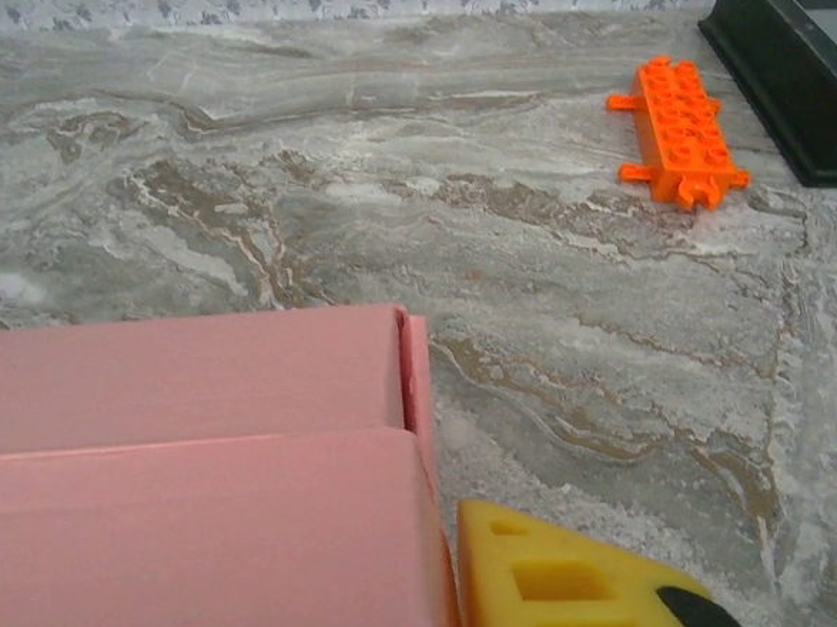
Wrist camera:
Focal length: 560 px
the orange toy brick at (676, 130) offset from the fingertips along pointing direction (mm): 207
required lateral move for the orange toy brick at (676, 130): right
